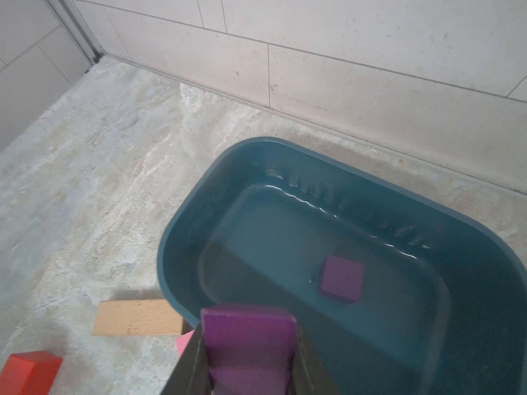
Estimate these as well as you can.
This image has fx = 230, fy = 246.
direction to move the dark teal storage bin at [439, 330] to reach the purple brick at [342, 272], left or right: left
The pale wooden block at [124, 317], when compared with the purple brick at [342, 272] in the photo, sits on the left.
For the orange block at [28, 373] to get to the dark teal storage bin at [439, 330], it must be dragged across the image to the right.
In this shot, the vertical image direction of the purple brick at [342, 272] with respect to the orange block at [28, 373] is up.
